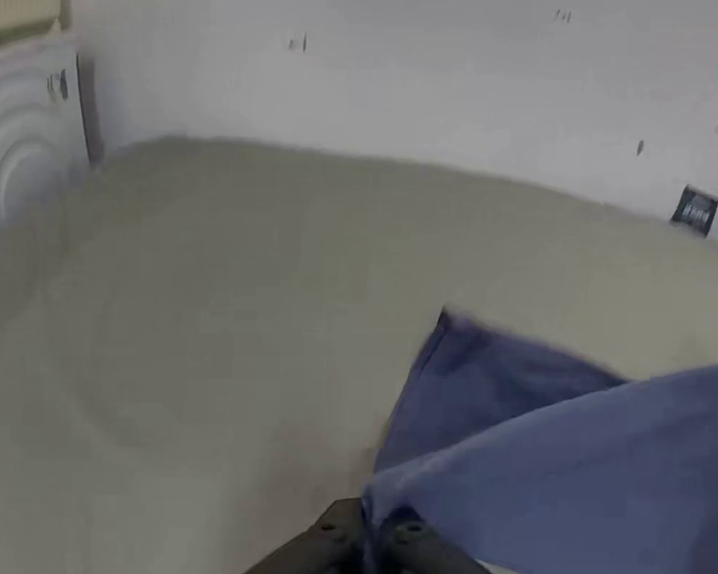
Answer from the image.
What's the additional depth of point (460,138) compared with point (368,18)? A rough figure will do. ~15 cm
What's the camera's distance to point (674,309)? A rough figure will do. ~60 cm
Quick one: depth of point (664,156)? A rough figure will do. ~97 cm
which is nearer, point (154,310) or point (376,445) point (376,445)
